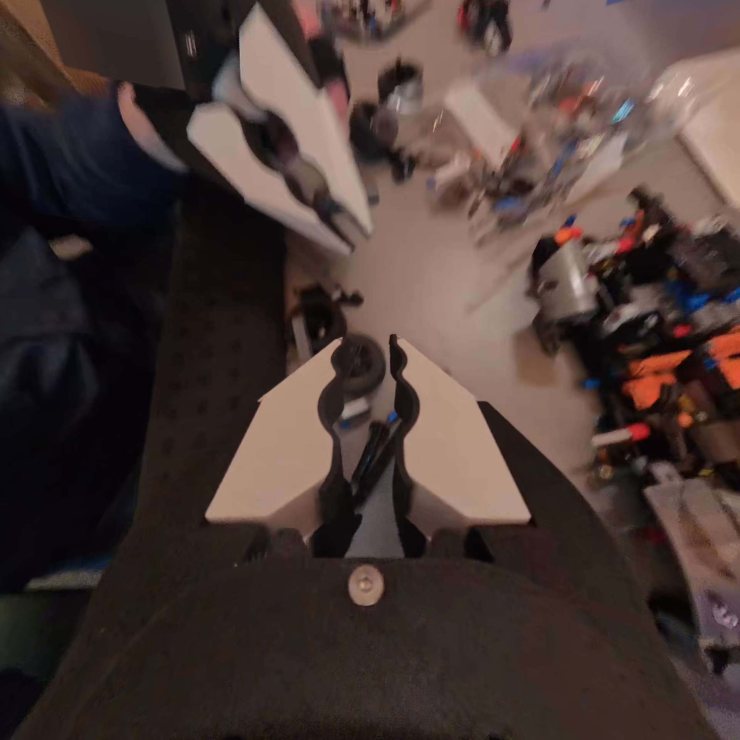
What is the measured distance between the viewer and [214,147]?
16.3cm

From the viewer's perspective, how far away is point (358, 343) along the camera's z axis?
0.700 feet

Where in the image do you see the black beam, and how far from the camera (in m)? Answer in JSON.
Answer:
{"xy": [372, 452], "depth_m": 0.192}

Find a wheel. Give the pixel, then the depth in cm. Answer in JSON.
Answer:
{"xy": [360, 368], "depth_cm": 20.8}

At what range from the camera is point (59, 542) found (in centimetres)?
30.2

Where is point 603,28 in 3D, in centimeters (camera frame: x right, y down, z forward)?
(22.8, -33.4, 30.3)

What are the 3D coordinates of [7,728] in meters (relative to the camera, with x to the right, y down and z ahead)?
(-0.228, 0.226, 0.196)

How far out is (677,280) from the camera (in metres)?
0.151

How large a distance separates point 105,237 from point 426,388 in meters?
0.426

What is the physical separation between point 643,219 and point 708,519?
15.0 centimetres

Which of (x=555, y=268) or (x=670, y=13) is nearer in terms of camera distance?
(x=555, y=268)

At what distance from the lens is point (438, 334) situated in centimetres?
22.0

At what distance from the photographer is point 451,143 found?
0.259 m

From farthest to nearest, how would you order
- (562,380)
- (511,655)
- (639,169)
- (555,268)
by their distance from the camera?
(639,169) > (562,380) > (555,268) > (511,655)

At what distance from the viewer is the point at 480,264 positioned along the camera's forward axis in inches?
9.24

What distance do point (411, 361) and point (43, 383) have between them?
281 millimetres

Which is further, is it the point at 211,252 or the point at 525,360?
the point at 211,252

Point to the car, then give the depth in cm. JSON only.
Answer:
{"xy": [640, 320], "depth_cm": 16.4}

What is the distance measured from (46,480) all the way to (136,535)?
0.295m

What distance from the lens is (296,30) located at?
0.137 m
